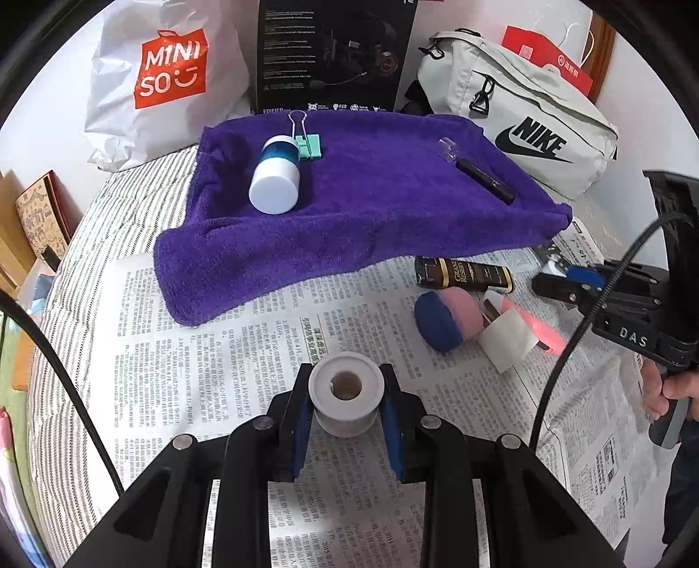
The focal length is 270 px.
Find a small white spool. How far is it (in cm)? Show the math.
Location: (345, 385)
Edges: (313, 403), (383, 385)
Size in the image = √((383 - 313)² + (403 - 385)²) = 72 px
Actual size ≈ 2.7 cm
Distance from the camera = focal length · actual size / size in the image = 270 · 2.7 / 72 = 10.1 cm
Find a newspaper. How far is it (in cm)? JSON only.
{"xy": [164, 379], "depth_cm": 11.9}
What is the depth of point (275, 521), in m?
0.088
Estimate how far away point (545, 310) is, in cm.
17.5
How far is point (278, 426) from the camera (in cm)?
7.9
